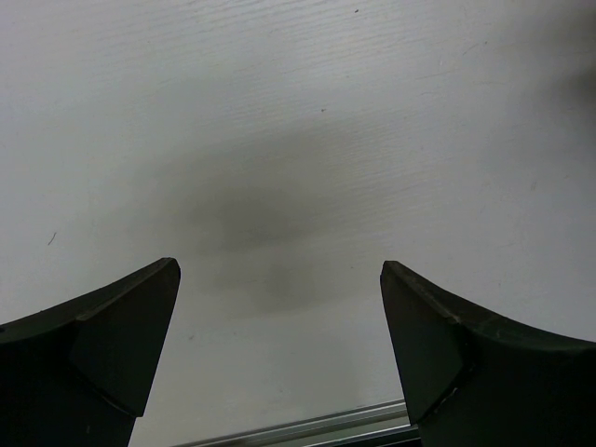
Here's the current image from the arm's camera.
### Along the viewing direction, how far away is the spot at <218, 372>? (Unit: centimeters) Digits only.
34.0

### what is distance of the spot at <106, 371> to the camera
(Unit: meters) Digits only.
0.094

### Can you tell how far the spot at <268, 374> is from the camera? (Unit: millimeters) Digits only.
345

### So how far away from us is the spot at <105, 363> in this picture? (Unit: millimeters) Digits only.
94

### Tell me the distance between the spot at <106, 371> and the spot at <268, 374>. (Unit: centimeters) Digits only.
27.2

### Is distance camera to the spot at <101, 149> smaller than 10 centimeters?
No

